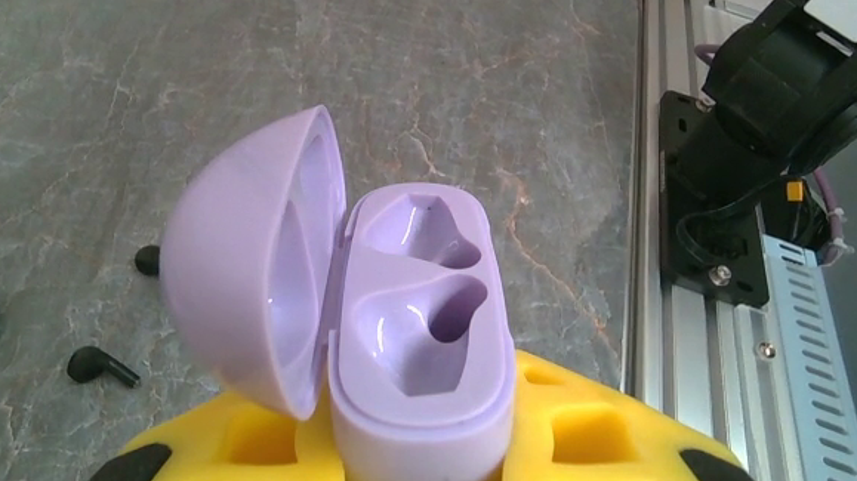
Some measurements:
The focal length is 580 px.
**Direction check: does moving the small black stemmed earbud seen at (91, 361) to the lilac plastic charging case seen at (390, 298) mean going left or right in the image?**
right

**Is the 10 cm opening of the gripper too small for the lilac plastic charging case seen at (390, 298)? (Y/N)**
N

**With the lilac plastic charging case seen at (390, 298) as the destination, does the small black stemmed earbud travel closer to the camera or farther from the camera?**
closer

